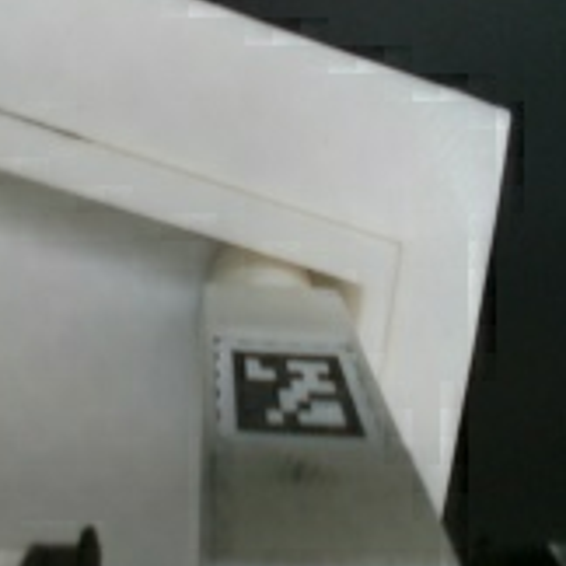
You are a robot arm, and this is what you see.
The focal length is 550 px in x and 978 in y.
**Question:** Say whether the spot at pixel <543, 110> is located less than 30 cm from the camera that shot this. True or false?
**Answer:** true

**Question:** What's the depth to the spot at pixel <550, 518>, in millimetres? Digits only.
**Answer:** 177

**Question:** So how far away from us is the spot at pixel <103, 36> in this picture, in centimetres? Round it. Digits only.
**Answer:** 11

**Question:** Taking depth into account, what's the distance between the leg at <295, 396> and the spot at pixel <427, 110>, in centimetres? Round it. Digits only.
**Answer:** 6

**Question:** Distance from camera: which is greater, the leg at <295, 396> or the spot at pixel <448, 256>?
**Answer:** spot at pixel <448, 256>

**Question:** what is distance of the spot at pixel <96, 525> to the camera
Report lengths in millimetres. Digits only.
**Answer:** 155

